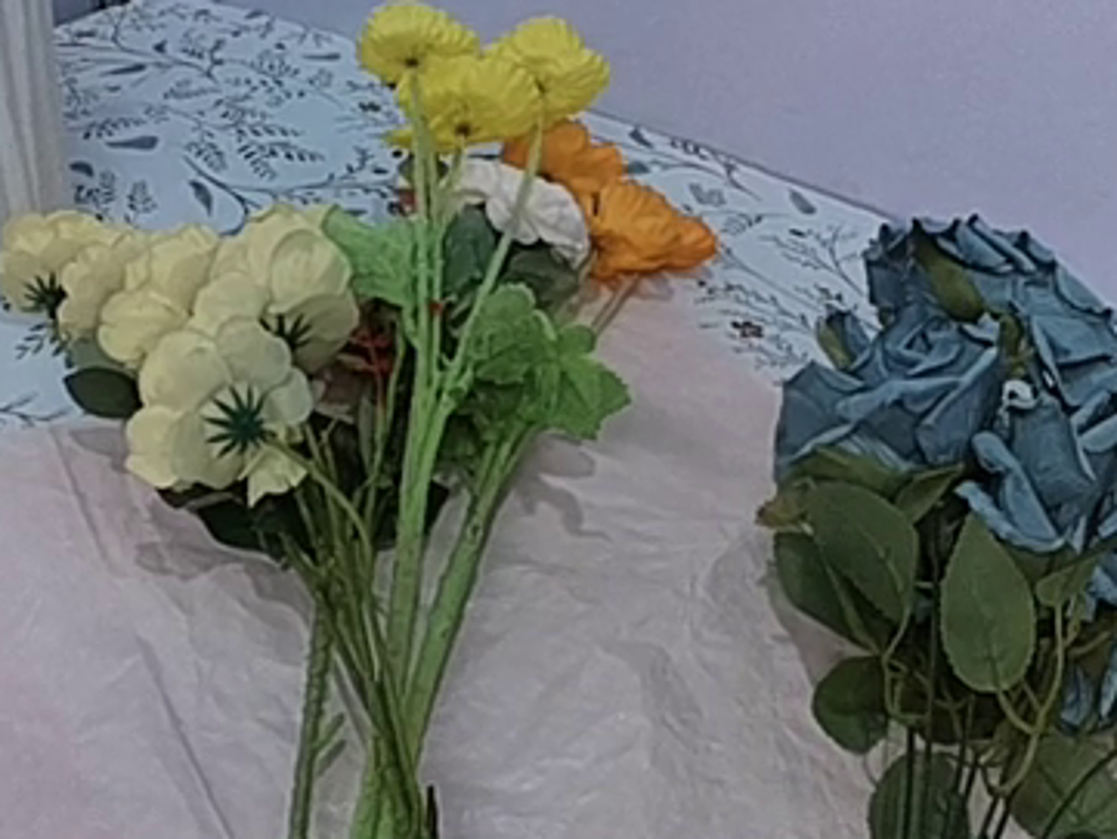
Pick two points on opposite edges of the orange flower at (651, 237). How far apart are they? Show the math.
Real size ≈ 3.9 cm
Endpoints: (644, 187), (657, 269)
Apparent size = sqrt((657 - 644)^2 + (269 - 187)^2) = 83 px
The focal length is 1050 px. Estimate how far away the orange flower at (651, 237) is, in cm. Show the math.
Depth = focal length * real size / apparent size = 1050 * 3.9 / 83 = 49.3 cm
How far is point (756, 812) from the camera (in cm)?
27.5
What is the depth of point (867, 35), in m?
0.53
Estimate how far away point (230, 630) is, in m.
0.30
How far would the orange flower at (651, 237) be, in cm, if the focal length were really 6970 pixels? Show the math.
Depth = focal length * real size / apparent size = 6970 * 3.9 / 83 = 327.5 cm
